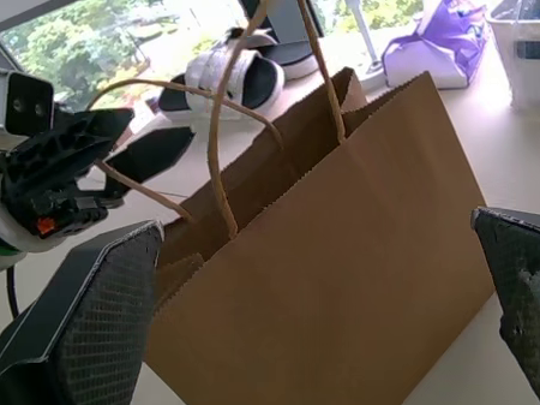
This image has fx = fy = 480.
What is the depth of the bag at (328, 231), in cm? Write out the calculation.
Physical size ≈ 20.1 cm
Endpoints: (185, 402), (440, 98)
Size in pixels = √((440 − 185)² + (402 − 98)²) = 397 px
Depth = focal length × physical size / size in pixels = 480 × 20.1 / 397 = 24.3 cm
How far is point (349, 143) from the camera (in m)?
0.236
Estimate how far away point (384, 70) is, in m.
0.555
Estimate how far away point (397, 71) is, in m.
0.548
